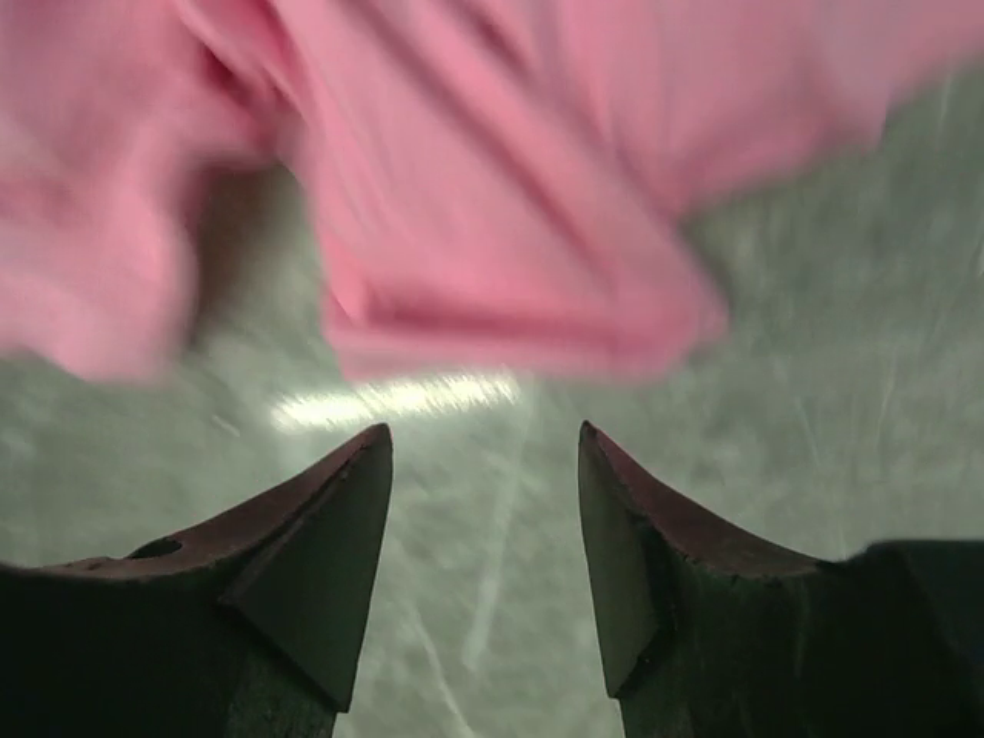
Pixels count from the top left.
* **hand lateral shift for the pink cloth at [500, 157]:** right: 0.3 centimeters
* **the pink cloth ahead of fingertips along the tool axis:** 12.1 centimeters
